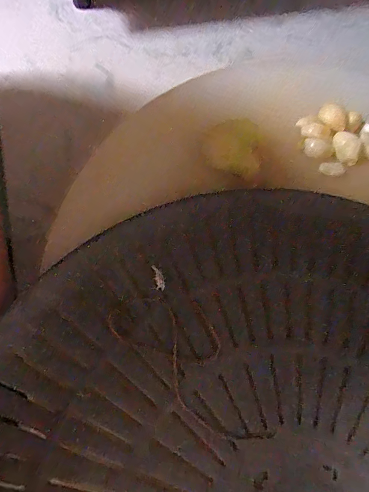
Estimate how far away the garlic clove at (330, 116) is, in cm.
27.2
